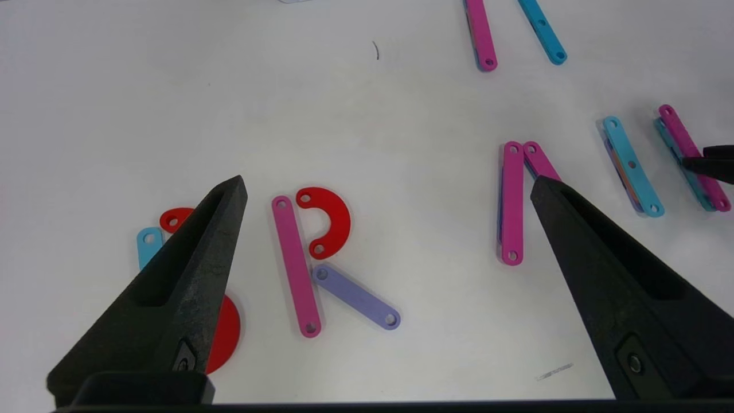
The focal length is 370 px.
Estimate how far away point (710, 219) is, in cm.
39.1
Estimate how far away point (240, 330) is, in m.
0.309
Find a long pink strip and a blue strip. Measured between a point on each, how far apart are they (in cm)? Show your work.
Long pink strip: pixel (513, 148), depth ≈ 38.8 cm
Blue strip: pixel (651, 204), depth ≈ 37.6 cm
Difference across the image ≈ 15.0 cm
Depth difference = 38.8 - 37.6 = 1.2 cm
Straight-line distance = √(difference across the image² + depth difference²) = √(15.0² + 1.2²) = 15.0 cm
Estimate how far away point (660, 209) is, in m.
0.375
